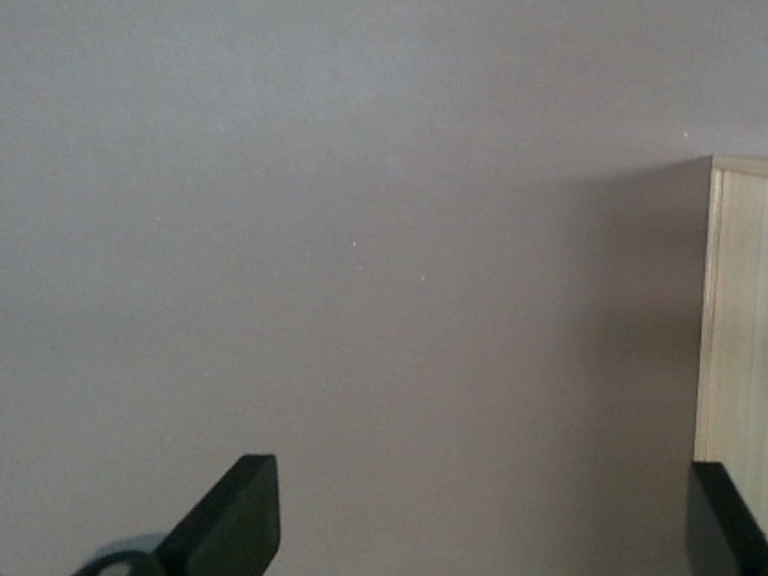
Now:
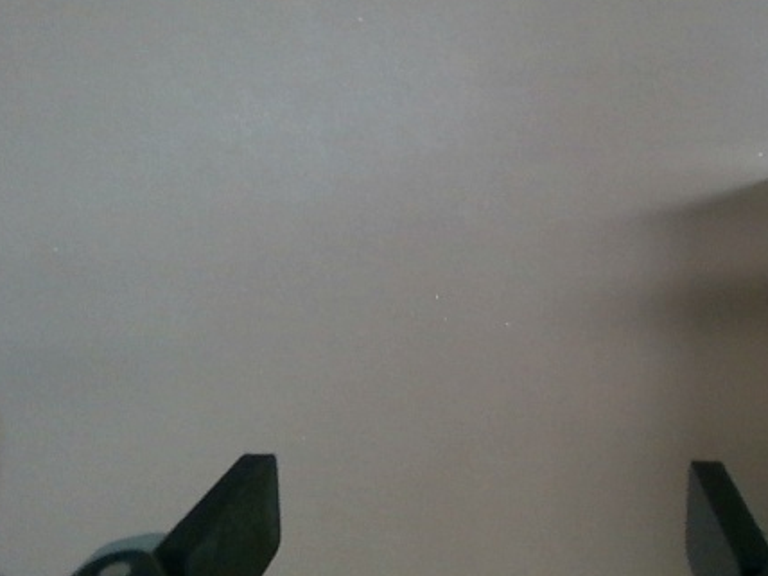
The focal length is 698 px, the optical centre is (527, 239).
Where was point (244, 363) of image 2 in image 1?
[150, 293]
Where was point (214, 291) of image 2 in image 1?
[125, 217]
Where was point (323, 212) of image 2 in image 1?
[246, 147]
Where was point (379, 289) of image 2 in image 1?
[296, 231]
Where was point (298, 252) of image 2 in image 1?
[216, 185]
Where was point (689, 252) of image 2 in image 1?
[608, 223]
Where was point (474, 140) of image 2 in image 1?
[405, 91]
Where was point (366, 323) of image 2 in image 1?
[280, 264]
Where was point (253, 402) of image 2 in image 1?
[156, 334]
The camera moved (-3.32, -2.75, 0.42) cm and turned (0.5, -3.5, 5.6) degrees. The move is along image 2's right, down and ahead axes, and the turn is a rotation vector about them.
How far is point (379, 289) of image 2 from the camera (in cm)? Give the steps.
Match in image 1: (296, 231)
Lens distortion: small
Without the rotation = (296, 231) rotated by (-0.5, 3.5, -5.6) degrees = (343, 257)
Shift in x = 343 - 379 = -36 px
Pixels from centre = 343 - 527 = -184 px
Depth = (focal length · move right - pixels from centre · move ahead) / shift = (698 · (-3.32) - (-184) · 0.42) / (-36) = (-2317.36 - (-77.28)) / (-36) = -2240.08 / (-36) = 62.2 cm
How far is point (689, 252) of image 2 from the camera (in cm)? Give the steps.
Match in image 1: (608, 223)
Lens distortion: small
Without the rotation = (608, 223) rotated by (-0.5, 3.5, -5.6) degrees = (650, 219)
Shift in x = 650 - 689 = -39 px
Pixels from centre = 650 - 527 = 123 px
Depth = (focal length · move right - pixels from centre · move ahead) / shift = (698 · (-3.32) - 123 · 0.42) / (-39) = (-2317.36 - 51.66) / (-39) = -2369.02 / (-39) = 60.7 cm
